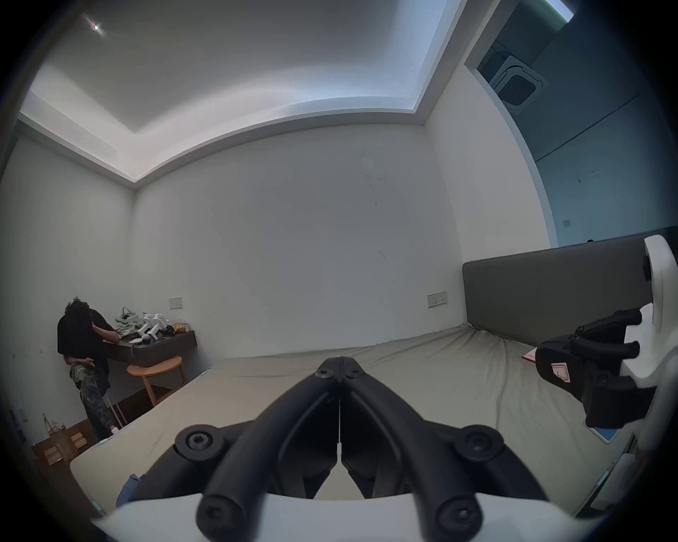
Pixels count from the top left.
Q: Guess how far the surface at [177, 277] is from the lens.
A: 1.38 m
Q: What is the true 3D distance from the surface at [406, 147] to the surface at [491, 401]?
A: 1.82 m
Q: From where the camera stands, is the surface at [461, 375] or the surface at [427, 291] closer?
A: the surface at [461, 375]
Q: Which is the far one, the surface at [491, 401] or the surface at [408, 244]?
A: the surface at [408, 244]
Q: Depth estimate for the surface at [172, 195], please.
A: 1.42 m
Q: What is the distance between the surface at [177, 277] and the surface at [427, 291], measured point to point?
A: 2.07 m
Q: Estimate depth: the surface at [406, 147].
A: 1.46 m
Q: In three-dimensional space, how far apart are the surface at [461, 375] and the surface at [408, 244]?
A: 0.97 m
